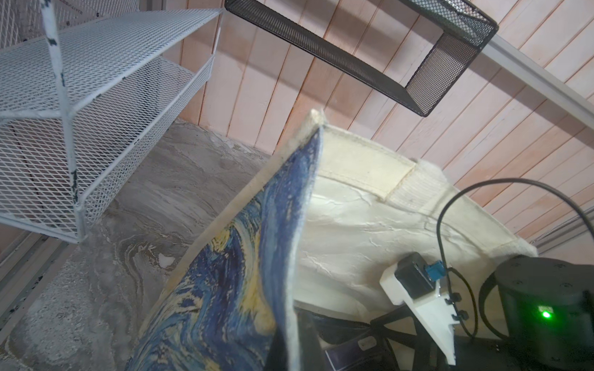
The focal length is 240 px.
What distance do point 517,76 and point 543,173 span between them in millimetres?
332

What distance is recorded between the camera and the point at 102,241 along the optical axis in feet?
1.016

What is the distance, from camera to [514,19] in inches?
17.03

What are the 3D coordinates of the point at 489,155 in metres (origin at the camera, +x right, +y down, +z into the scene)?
(0.471, -0.069, 0.597)

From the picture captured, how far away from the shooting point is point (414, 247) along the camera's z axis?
0.737 ft

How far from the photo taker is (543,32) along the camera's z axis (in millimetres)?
443

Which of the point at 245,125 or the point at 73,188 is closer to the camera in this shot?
the point at 73,188

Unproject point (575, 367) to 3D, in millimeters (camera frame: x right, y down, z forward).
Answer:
(179, 109, 157)

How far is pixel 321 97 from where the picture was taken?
51.5 centimetres

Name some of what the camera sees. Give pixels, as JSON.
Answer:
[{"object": "starry cream canvas bag", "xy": [224, 302]}]

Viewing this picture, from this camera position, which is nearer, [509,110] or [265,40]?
[265,40]

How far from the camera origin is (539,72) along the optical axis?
43.8 cm

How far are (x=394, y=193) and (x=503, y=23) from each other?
47.9 centimetres

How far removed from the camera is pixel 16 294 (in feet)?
0.833

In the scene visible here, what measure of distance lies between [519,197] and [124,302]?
0.917m

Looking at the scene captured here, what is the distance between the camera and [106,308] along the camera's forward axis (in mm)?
270

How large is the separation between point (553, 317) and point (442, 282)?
75 millimetres

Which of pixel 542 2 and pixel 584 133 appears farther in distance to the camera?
pixel 584 133
